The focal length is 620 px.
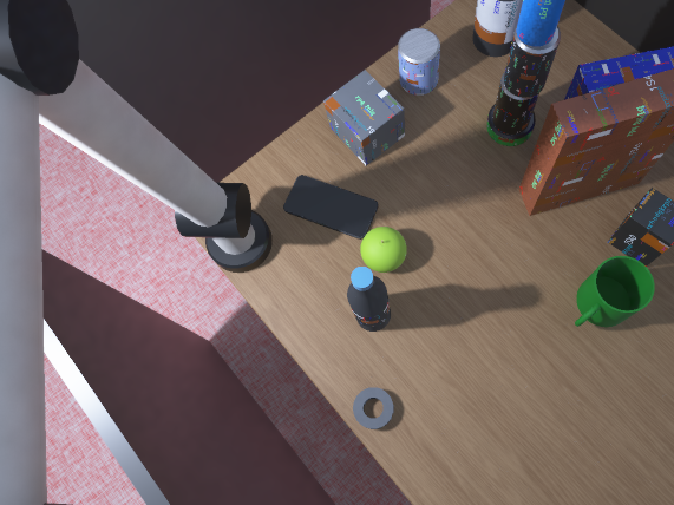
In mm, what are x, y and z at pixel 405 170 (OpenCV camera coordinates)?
(126, -150, 1123)

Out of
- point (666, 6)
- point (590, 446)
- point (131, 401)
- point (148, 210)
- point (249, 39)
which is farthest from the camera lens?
point (148, 210)

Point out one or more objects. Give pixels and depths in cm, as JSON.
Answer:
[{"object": "can", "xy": [529, 66], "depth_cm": 88.4}, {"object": "phone", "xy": [331, 207], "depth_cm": 110.9}, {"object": "box", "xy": [650, 227], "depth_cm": 91.3}]

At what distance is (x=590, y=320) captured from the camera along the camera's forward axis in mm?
988

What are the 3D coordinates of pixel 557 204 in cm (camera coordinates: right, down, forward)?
(38.4, -8.3, 104.8)

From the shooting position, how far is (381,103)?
3.480 feet

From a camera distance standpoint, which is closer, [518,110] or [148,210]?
[518,110]

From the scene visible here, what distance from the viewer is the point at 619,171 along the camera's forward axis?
0.974 metres

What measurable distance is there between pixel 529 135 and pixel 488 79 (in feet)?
0.488

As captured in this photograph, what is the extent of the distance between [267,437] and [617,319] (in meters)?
0.863

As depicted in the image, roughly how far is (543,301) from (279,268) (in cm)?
45.7

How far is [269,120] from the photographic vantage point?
5.328ft

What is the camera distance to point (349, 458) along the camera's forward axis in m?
1.625

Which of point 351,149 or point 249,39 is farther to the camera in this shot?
point 249,39

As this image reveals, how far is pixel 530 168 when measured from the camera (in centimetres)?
98.3

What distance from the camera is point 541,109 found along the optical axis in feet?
3.701

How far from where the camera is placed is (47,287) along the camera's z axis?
880 mm

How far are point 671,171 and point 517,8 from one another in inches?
15.62
